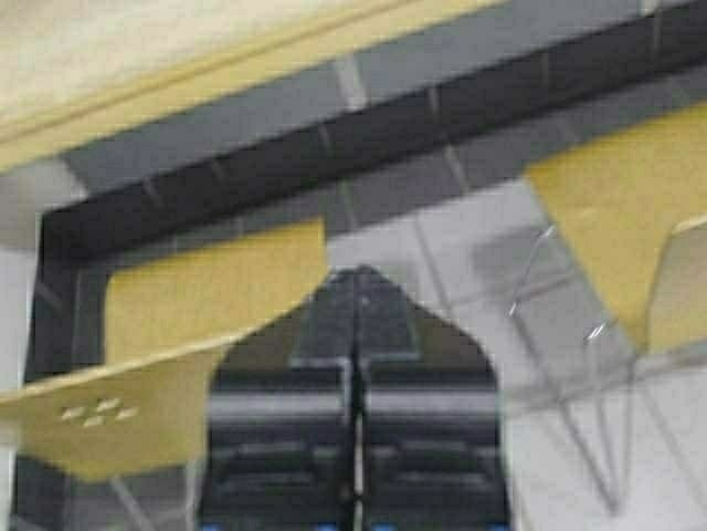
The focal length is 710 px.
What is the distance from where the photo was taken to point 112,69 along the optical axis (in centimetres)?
108.9

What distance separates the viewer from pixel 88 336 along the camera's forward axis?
1614mm

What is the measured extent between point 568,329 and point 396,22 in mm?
693

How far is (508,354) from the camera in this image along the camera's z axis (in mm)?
1376

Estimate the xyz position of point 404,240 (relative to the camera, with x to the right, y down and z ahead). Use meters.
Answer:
(0.047, -0.013, 1.613)

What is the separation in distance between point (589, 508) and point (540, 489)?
8.4 cm

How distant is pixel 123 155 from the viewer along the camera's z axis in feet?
5.198

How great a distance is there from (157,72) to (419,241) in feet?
2.388

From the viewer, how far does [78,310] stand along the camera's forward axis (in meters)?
1.676

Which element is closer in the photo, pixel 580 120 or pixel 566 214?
pixel 566 214

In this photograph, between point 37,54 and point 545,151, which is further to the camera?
point 545,151

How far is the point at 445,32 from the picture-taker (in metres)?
1.517

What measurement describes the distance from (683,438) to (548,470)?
23.4 centimetres

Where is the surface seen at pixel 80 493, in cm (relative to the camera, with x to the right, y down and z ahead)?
(-59.8, 48.8, 139.1)

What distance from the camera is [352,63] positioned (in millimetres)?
1536

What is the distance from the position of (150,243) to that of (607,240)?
1.169m

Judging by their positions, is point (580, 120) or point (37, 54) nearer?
point (37, 54)

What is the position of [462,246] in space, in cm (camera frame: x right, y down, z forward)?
(17.1, -0.1, 156.3)

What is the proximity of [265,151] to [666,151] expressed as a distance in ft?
2.940

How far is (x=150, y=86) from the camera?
104.6 centimetres

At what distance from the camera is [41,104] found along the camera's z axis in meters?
1.076
